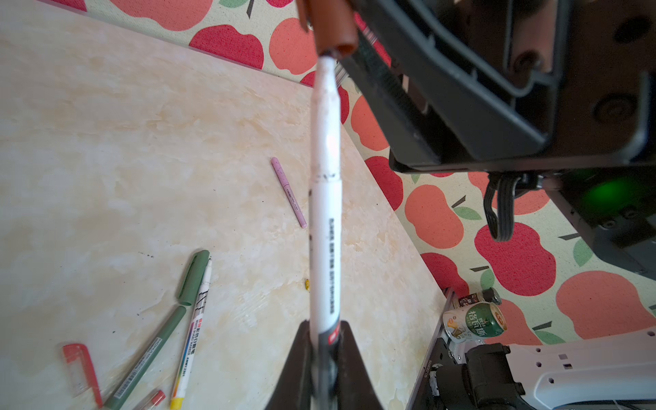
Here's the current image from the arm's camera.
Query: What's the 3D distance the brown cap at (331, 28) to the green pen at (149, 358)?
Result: 273 mm
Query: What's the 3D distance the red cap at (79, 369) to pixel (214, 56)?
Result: 512 mm
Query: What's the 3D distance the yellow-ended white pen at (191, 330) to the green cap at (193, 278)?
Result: 48 mm
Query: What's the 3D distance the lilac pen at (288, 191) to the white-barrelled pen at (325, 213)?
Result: 360 mm
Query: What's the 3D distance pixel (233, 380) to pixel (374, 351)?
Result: 234 mm
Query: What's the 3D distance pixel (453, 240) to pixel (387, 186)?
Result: 242 mm
